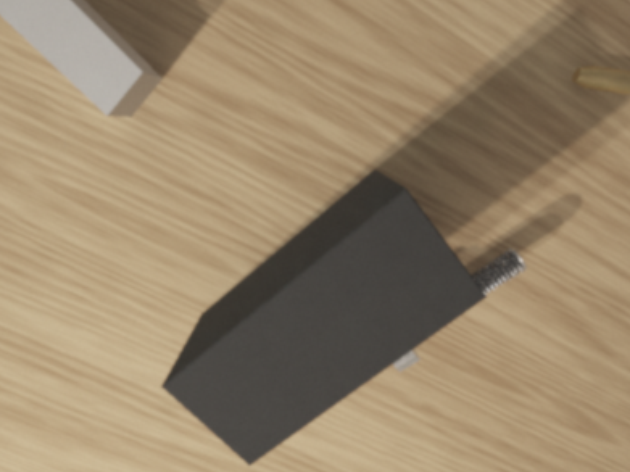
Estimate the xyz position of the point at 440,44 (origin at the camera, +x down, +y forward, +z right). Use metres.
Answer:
(-0.096, 0.254, 0.065)

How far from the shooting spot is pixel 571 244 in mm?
278

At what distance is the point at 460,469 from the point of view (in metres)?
0.313

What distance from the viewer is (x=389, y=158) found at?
10.44 inches

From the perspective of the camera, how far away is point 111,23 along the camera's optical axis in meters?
0.248

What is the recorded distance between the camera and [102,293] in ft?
0.914

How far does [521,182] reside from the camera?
0.885ft

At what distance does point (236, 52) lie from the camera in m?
0.252

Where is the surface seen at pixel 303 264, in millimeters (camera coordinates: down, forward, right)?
(14, 196, -5)

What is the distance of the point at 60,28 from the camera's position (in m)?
0.218
